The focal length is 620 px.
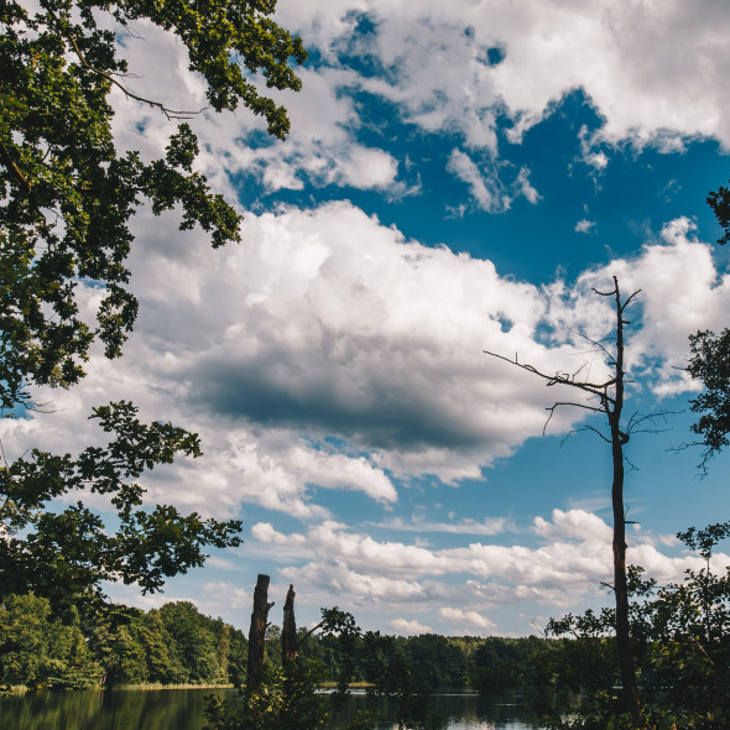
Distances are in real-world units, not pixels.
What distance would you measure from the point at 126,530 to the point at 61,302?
508 cm

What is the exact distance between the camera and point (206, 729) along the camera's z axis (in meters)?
8.13

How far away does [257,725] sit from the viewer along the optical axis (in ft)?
27.2

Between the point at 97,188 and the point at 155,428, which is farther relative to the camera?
the point at 97,188

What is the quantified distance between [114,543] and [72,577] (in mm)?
665

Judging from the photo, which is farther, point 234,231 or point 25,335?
point 234,231

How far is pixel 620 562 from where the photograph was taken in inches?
424

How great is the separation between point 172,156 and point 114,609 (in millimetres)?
7400

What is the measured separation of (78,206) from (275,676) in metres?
7.28

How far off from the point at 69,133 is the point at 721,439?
680 inches

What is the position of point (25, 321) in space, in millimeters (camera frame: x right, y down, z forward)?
(-5032, -635, 9337)

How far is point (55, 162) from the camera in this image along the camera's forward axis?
354 inches

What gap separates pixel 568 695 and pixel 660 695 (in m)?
1.78

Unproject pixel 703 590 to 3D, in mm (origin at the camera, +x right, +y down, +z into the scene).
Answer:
(5914, 3957, 10661)

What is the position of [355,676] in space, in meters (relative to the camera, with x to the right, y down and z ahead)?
(-0.15, 5.07, 9.91)

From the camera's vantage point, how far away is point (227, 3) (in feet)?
32.9

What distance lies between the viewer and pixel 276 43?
1037 centimetres

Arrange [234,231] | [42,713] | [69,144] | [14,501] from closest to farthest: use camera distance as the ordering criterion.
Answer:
[14,501] → [69,144] → [234,231] → [42,713]

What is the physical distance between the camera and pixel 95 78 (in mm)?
10763

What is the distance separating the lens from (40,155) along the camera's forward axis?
9028mm

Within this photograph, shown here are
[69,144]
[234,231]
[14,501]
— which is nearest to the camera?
[14,501]

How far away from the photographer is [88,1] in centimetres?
1031

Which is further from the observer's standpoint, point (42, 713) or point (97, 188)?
point (42, 713)
